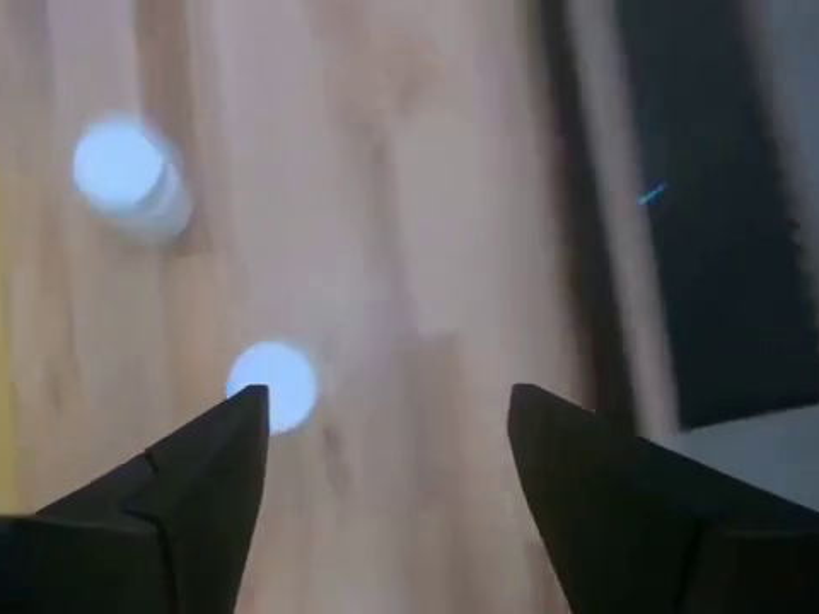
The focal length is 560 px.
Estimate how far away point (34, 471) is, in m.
0.28
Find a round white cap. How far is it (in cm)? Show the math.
Location: (273, 365)
Edges: (243, 355), (311, 413)
Size in the image = sqrt((311 - 243)^2 + (413 - 355)^2) = 89 px
Actual size ≈ 3.7 cm
Depth = focal length * actual size / size in the image = 560 * 3.7 / 89 = 23.3 cm
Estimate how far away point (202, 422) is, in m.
0.09
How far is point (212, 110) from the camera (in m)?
0.30
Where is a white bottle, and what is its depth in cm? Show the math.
Location: (128, 179)
Edges: (109, 220), (162, 136)
Size in the image = sqrt((162 - 109)^2 + (220 - 136)^2) = 99 px
Actual size ≈ 4.3 cm
Depth = focal length * actual size / size in the image = 560 * 4.3 / 99 = 24.3 cm
